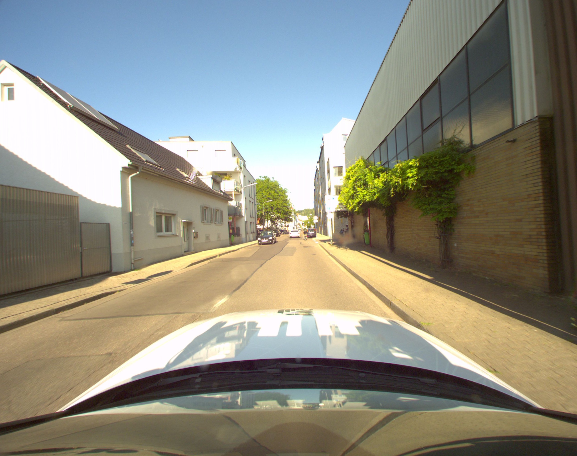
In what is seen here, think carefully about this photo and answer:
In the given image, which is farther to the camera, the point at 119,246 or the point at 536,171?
the point at 119,246

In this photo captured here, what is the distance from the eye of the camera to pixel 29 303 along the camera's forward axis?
581cm

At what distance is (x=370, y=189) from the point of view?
8627 mm

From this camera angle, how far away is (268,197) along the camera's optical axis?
183ft

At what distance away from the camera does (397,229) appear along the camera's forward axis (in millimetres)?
9667

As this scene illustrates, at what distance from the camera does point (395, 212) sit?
9714 millimetres

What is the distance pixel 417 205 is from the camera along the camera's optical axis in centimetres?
652

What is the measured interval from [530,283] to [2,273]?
12241 mm

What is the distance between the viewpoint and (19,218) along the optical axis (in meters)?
6.16

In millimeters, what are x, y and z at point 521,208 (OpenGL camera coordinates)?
(4270, 330, -4029)

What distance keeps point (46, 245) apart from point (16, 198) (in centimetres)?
152

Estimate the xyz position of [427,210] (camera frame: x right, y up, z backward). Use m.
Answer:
(3.86, 0.46, -6.18)

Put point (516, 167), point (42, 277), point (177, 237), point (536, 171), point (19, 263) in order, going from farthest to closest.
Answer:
1. point (177, 237)
2. point (42, 277)
3. point (19, 263)
4. point (516, 167)
5. point (536, 171)

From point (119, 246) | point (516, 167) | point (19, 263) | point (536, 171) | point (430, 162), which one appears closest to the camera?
point (536, 171)

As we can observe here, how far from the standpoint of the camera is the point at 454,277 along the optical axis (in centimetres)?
520

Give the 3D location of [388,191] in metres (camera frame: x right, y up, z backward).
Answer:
(3.36, 1.21, -7.58)

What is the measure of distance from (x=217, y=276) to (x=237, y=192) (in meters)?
19.6

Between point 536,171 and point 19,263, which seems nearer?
point 536,171

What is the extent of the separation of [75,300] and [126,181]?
5712mm

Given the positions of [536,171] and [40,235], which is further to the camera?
[40,235]

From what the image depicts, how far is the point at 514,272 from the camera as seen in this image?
426 cm

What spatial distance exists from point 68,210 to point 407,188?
36.9ft

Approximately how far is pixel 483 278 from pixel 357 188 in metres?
5.47
